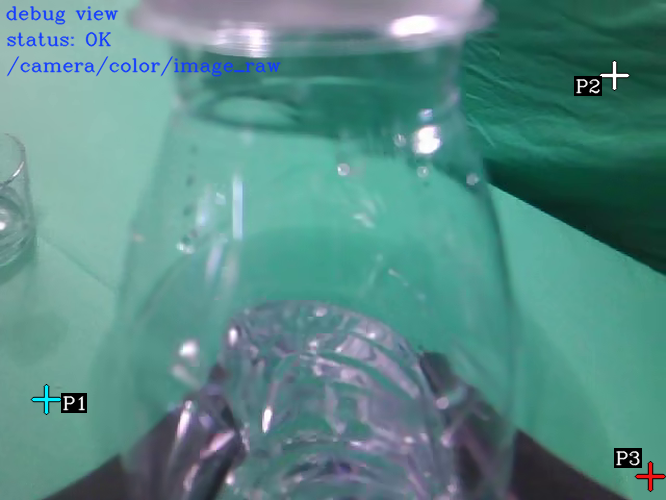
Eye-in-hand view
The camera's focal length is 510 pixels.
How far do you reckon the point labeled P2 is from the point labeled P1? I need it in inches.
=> 21
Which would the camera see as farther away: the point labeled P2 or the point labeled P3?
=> point labeled P2
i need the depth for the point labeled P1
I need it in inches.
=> 13
